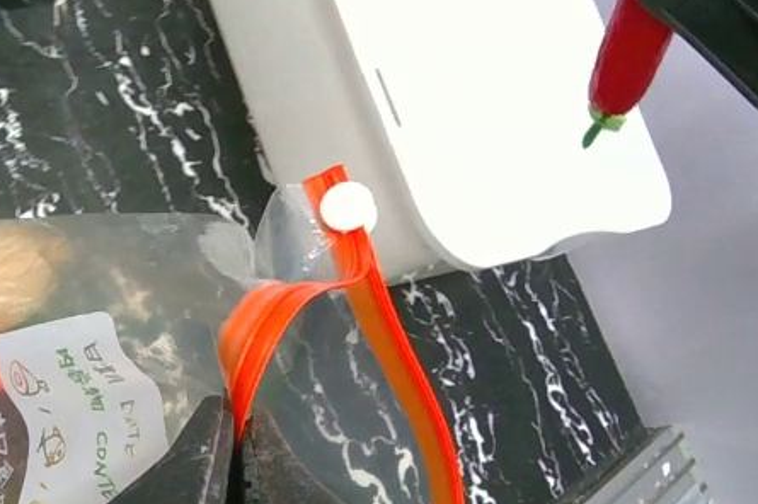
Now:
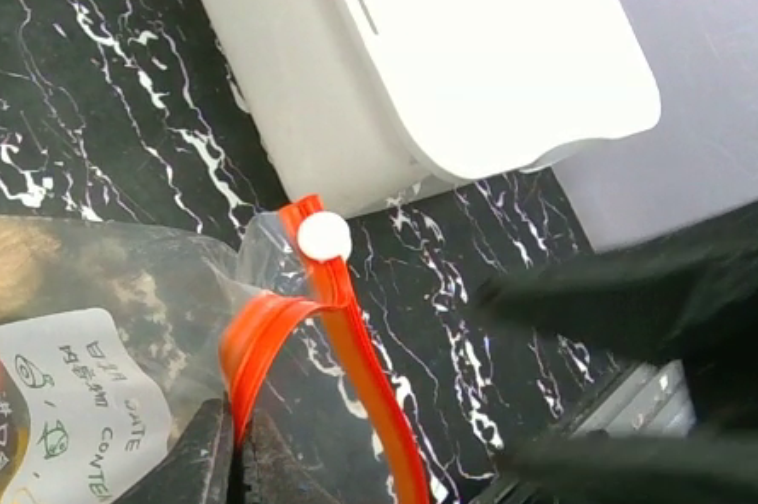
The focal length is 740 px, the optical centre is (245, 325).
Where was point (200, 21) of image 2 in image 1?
[233, 96]
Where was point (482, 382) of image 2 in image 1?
[484, 458]
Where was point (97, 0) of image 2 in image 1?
[139, 72]
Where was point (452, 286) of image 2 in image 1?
[460, 362]
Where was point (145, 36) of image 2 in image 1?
[181, 107]
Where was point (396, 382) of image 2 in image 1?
[399, 452]
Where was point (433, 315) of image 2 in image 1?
[439, 389]
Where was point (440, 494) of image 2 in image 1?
out of view
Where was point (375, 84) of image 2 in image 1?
[395, 173]
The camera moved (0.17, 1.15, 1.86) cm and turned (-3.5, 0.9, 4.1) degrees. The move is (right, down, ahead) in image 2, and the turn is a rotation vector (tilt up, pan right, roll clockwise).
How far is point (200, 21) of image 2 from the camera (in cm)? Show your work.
Same point in image 1: (233, 96)
Lens distortion: small
Without the rotation = (233, 96) rotated by (3.5, -0.9, -4.1) degrees = (203, 47)
Shift in y = 47 - 21 = 26 px
Pixels from centre = 47 - 325 = -278 px
Depth = (focal length * move down - pixels from centre * move ahead) / shift = (740 * 1.15 - (-278) * 1.86) / 26 = (851 - (-517.08)) / 26 = 1368.08 / 26 = 52.6 cm
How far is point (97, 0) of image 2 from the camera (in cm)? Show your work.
Same point in image 1: (139, 72)
Lens distortion: small
Without the rotation = (139, 72) rotated by (3.5, -0.9, -4.1) degrees = (105, 29)
Shift in y = 29 - 0 = 29 px
Pixels from centre = 29 - 325 = -296 px
Depth = (focal length * move down - pixels from centre * move ahead) / shift = (740 * 1.15 - (-296) * 1.86) / 29 = (851 - (-550.56)) / 29 = 1401.56 / 29 = 48.3 cm
